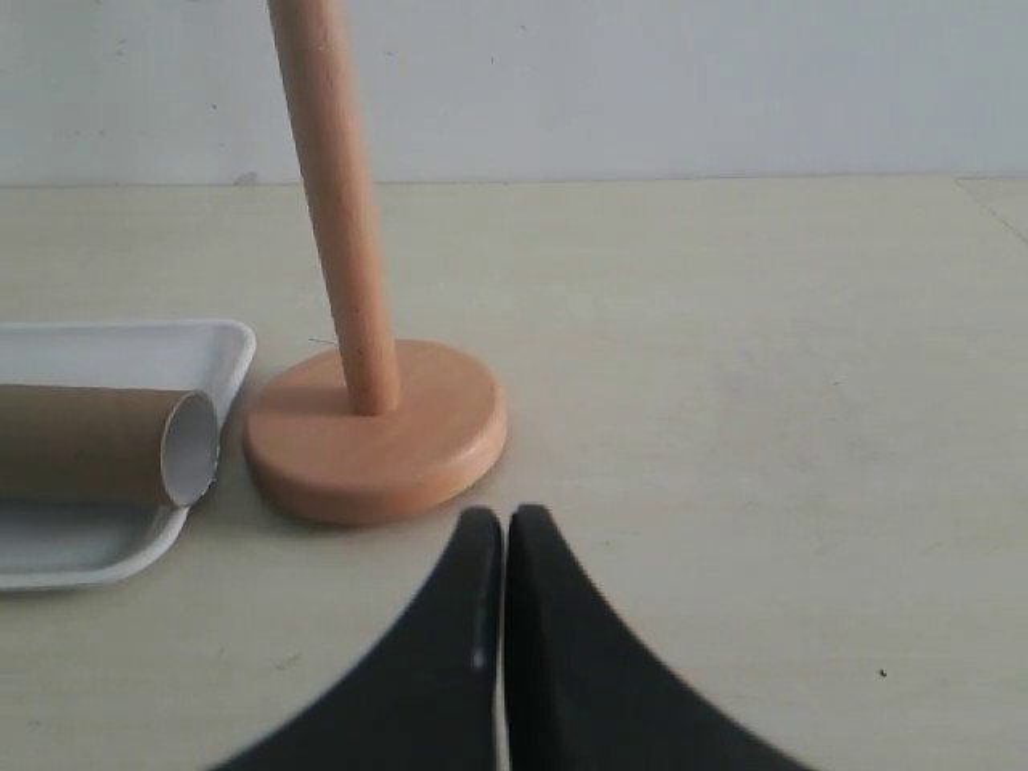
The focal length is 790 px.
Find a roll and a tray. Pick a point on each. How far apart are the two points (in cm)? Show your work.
Roll: pixel (76, 445), depth ≈ 32.9 cm
Tray: pixel (55, 546), depth ≈ 34.6 cm
Offset across the image ≈ 5.0 cm
Depth offset = 34.6 − 32.9 = 1.7 cm
Distance = √(offset across the image² + depth offset²) = √(5.0² + 1.7²) = 5.3 cm
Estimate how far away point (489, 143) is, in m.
0.65
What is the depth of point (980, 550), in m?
0.34
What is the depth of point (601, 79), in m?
0.62
